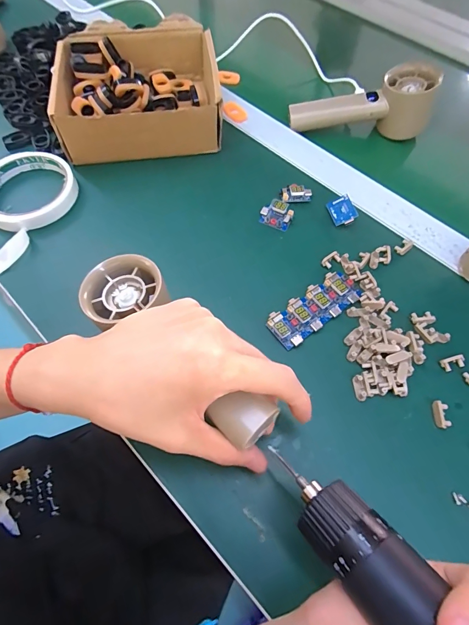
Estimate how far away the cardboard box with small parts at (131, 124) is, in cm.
39.0
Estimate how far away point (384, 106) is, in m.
0.378
